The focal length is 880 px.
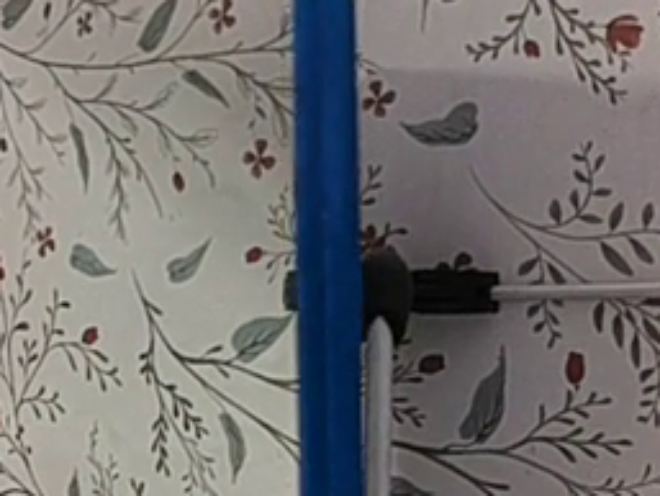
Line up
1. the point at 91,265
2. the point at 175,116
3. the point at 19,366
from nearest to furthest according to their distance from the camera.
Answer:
the point at 175,116 < the point at 91,265 < the point at 19,366

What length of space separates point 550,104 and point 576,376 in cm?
8.4

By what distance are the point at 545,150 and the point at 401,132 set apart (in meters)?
0.052

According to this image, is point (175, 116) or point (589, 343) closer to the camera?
point (589, 343)

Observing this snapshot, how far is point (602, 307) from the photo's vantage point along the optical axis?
0.828ft

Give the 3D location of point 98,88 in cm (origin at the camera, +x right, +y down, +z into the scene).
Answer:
(-10.4, -7.2, 38.2)

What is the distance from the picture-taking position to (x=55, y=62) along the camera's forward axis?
1.316 ft

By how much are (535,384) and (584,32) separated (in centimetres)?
11.0

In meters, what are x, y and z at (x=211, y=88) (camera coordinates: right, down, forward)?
(-0.047, -0.063, 0.343)

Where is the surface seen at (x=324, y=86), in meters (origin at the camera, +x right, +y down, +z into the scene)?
(0.000, -0.014, 0.077)

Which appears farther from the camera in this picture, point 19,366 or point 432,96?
point 19,366

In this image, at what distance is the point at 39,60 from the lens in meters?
0.409

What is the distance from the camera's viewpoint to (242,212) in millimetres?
331

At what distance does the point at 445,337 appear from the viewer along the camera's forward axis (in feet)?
0.923

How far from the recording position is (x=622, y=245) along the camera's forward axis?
24.9cm

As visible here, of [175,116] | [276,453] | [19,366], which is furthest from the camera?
[19,366]

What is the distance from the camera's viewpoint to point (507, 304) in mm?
270

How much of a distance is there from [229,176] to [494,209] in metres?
0.110

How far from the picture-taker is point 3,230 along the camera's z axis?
41.9 centimetres

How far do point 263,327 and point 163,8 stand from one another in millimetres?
144

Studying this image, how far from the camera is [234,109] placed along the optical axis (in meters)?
0.335

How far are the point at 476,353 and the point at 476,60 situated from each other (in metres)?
0.094
